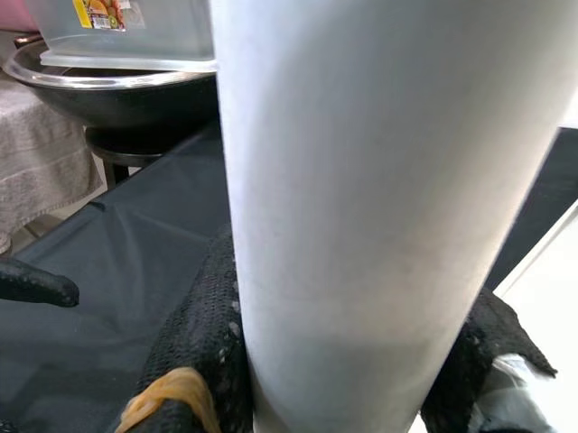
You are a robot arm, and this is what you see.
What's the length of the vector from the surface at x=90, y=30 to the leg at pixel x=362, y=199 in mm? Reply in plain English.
The segment joining the surface at x=90, y=30 and the leg at pixel x=362, y=199 has a length of 607 millimeters.
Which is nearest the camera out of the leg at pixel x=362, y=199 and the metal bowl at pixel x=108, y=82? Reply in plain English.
Measured from the camera, the closer of the leg at pixel x=362, y=199 and the metal bowl at pixel x=108, y=82 is the leg.
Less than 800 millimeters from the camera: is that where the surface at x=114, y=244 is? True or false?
true
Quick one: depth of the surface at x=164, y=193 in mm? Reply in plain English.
The scene depth at the surface at x=164, y=193 is 397 millimeters.
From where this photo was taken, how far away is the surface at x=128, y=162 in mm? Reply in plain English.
From the lens, the surface at x=128, y=162 is about 562 millimeters away.
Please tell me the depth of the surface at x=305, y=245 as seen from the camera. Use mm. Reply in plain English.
The distance from the camera to the surface at x=305, y=245 is 52 millimeters.
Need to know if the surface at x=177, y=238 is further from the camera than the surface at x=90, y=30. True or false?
false
